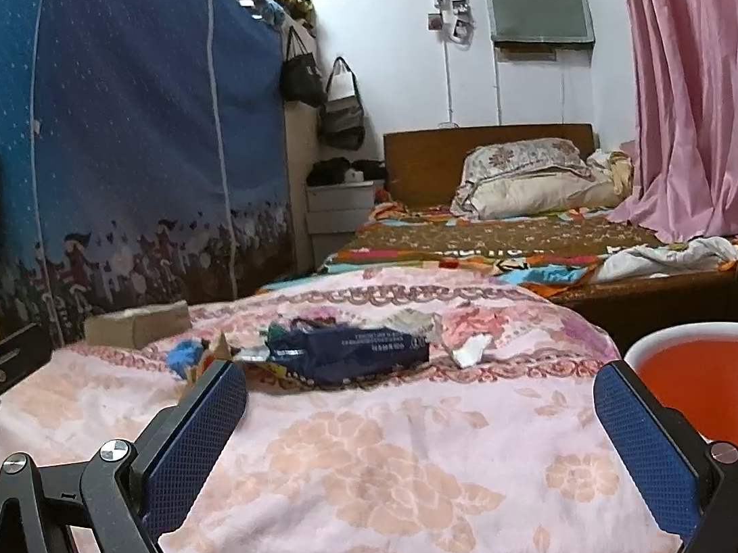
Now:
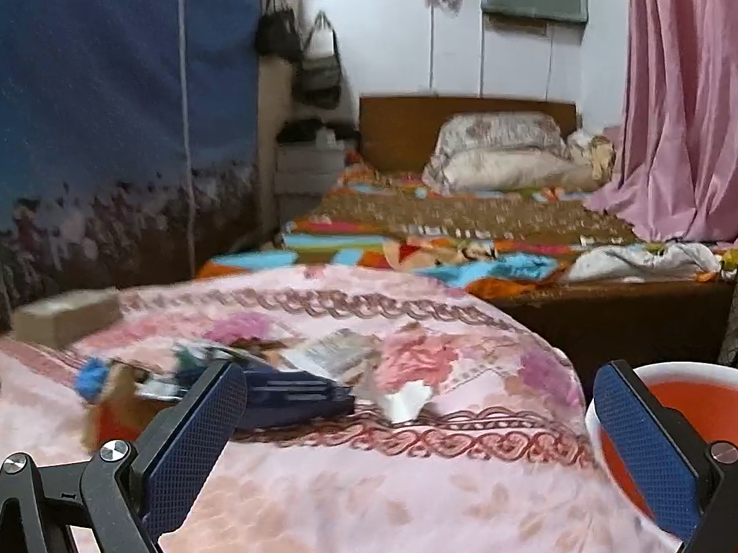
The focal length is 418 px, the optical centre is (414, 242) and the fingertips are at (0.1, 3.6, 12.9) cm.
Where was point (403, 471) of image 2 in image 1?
[476, 391]
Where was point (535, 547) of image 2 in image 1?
[594, 430]
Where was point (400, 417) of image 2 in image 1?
[466, 362]
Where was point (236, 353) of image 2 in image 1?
[318, 324]
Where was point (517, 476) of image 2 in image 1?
[570, 386]
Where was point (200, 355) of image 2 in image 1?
[288, 329]
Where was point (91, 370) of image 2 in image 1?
[182, 349]
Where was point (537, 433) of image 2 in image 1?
[582, 359]
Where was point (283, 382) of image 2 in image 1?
[367, 335]
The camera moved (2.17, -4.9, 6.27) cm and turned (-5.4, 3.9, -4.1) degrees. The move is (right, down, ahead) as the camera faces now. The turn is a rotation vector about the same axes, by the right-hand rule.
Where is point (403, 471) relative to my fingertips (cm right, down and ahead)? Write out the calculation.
Same point in image 1: (476, 391)
Lens distortion: too large to triangulate
Estimated depth ≈ 19.7 cm
Right of the camera ≈ -0.6 cm
Down from the camera ≈ 12.1 cm
From the fingertips = (right, down, depth) - fingertips = (-0.6, 12.1, 19.7) - (0.1, 3.6, 12.9) = (-0.7, 8.5, 6.8) cm
Between the fingers? no
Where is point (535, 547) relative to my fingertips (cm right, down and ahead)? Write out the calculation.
Same point in image 1: (594, 430)
Lens distortion: too large to triangulate
Estimated depth ≈ 14.6 cm
Right of the camera ≈ 5.5 cm
Down from the camera ≈ 13.9 cm
From the fingertips = (right, down, depth) - fingertips = (5.5, 13.9, 14.6) - (0.1, 3.6, 12.9) = (5.4, 10.3, 1.7) cm
Between the fingers? no
